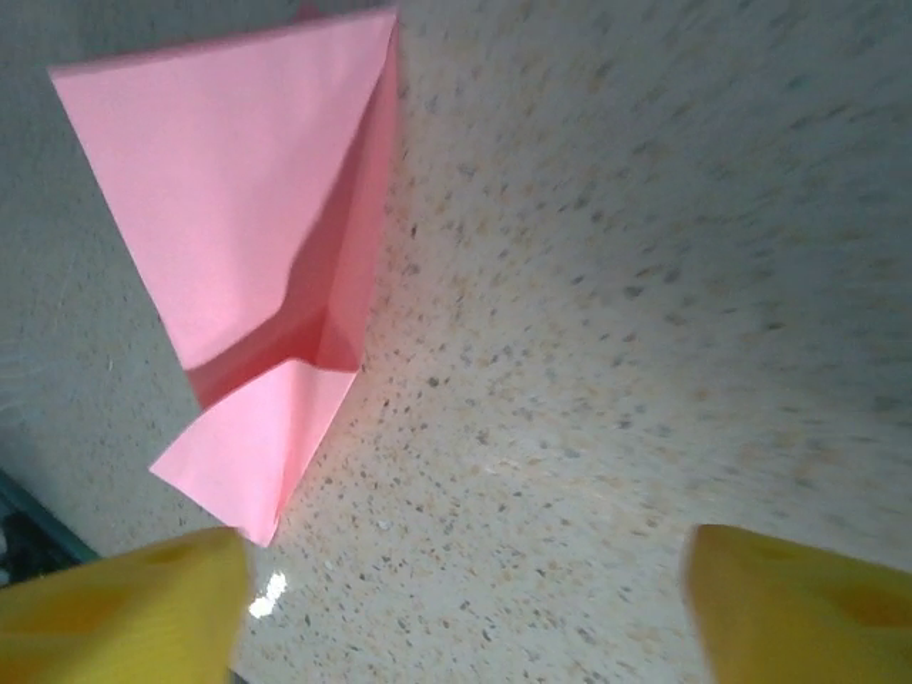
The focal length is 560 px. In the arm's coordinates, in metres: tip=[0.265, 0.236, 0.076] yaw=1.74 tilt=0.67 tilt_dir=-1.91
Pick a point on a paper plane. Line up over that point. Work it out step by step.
Paper plane: pixel (260, 240)
Spot straight below the gripper: (612, 443)
Gap right in the image ~ -0.103 m
Gap up in the image ~ 0.056 m
Image right, in the arm's axes = (cos(yaw), sin(yaw)) = (cos(1.74), sin(1.74)) = (-0.168, 0.986)
Image up, in the arm's axes = (-sin(yaw), cos(yaw)) = (-0.986, -0.168)
Move = gap right * image right + gap up * image up = -0.103 * (-0.168, 0.986) + 0.056 * (-0.986, -0.168) = (-0.038, -0.111) m
Goal = tip + move = (0.265, 0.236) + (-0.038, -0.111) = (0.227, 0.125) m
Distance to move = sqrt((-0.038)**2 + (-0.111)**2) = 0.117 m
Already lined up (within 0.02 m)? 0.117 >= 0.02, so no
